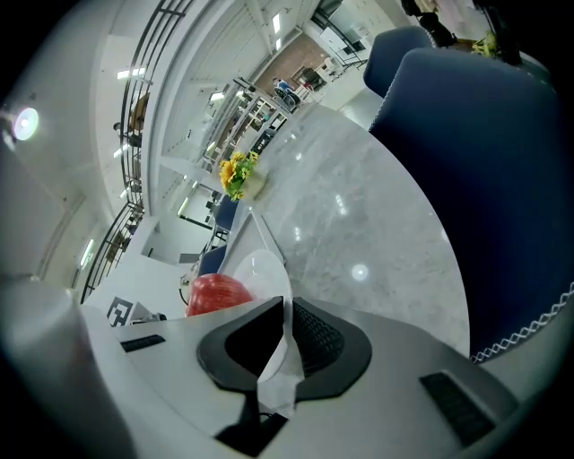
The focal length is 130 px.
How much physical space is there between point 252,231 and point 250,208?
0.643 ft

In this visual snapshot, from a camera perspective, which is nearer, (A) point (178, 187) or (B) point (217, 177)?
(B) point (217, 177)

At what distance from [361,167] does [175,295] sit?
2990 mm

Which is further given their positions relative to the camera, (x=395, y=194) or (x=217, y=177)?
(x=217, y=177)

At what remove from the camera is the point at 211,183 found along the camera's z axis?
272.0 centimetres

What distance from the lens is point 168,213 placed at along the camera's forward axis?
4.077 metres

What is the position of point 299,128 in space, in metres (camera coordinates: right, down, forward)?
(0.047, -0.433, 0.486)

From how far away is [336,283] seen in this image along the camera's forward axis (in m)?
0.154

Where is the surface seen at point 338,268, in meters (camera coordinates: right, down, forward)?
(0.063, 0.046, 0.160)

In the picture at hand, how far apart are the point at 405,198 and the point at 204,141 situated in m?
3.194

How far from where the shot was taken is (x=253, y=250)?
0.340 m

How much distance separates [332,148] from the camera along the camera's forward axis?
259mm

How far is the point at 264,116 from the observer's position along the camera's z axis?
2.001 m

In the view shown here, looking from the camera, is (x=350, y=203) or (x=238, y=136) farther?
(x=238, y=136)

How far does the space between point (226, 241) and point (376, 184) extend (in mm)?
2192

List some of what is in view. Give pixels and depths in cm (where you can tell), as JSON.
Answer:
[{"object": "apple", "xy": [218, 295]}, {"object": "plate", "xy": [256, 270], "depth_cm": 15.6}]

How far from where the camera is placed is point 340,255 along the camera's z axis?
16.5 cm

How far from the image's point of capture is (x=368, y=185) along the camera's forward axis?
0.165 metres
